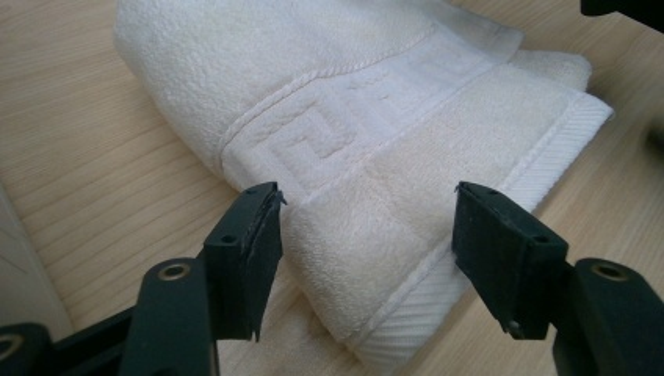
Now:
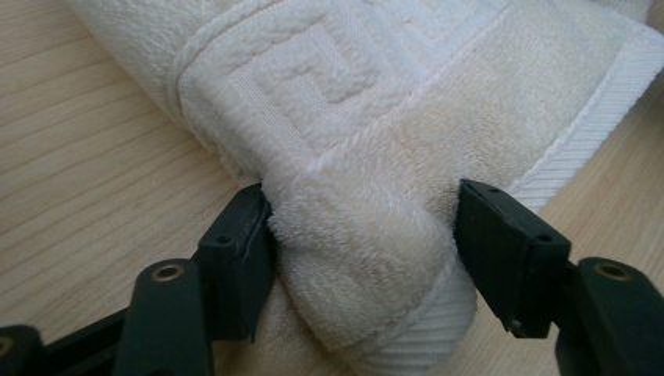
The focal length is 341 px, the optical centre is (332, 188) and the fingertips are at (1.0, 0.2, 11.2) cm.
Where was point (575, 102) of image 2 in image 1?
[529, 138]
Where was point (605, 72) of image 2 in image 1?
[554, 120]
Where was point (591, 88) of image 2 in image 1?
[542, 129]
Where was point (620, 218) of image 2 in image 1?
[586, 242]
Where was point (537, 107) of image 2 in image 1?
[496, 142]
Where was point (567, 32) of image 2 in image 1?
[518, 98]
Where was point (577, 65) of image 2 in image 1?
[527, 115]
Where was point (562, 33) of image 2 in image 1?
[514, 100]
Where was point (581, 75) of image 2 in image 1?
[532, 121]
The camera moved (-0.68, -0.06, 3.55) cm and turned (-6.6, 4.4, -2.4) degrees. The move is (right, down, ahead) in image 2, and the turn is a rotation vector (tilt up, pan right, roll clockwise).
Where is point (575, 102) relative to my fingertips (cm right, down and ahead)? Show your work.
Same point in image 1: (529, 138)
Lens distortion: small
Without the rotation = (529, 138) rotated by (6.6, -4.4, 2.4) degrees = (502, 108)
Shift in x = 502 - 575 = -73 px
Pixels from centre = 502 - 332 = 170 px
Depth = (focal length · move right - pixels from centre · move ahead) / shift = (341 · (-0.68) - 170 · 3.55) / (-73) = (-231.88 - 603.5) / (-73) = -835.38 / (-73) = 11.4 cm
Right of the camera = (x - centre x) · depth / focal length = (575 - 332) · 11.4 / 341 = 8.1 cm
Down from the camera = (y - centre y) · depth / focal length = (102 - 188) · 11.4 / 341 = -2.9 cm
Offset = (right, down, depth) - fingertips = (8.1, -2.9, 11.4) - (1.0, 0.2, 11.2) = (7.1, -3.1, 0.2) cm
Between the fingers? no
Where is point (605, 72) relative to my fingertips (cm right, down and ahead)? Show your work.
Same point in image 1: (554, 120)
Lens distortion: small
Without the rotation = (554, 120) rotated by (6.6, -4.4, 2.4) degrees = (527, 91)
Shift in x = 527 - 605 = -78 px
Pixels from centre = 527 - 332 = 195 px
Depth = (focal length · move right - pixels from centre · move ahead) / shift = (341 · (-0.68) - 195 · 3.55) / (-78) = (-231.88 - 692.25) / (-78) = -924.13 / (-78) = 11.8 cm
Right of the camera ≈ 9.6 cm
Down from the camera ≈ -4.0 cm
Offset = (right, down, depth) - fingertips = (9.6, -4.0, 11.8) - (1.0, 0.2, 11.2) = (8.6, -4.2, 0.6) cm
Between the fingers? no
